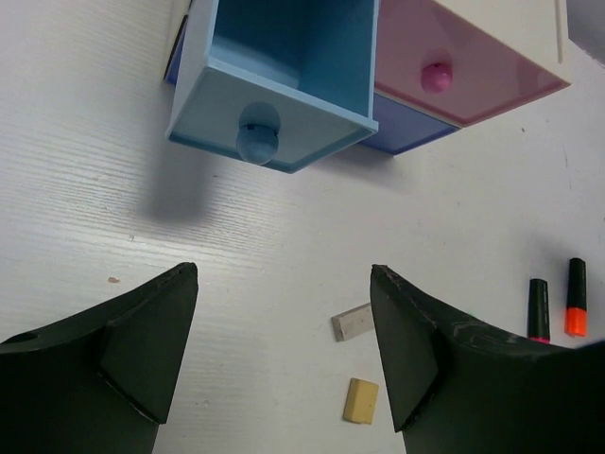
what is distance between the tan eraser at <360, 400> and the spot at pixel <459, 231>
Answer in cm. 21.6 cm
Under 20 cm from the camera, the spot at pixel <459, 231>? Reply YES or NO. NO
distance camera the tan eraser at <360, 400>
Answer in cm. 30.5 cm
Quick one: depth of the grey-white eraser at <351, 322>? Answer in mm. 312 mm
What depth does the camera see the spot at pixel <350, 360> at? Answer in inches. 12.5 in
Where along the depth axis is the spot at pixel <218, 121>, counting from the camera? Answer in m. 0.163 m
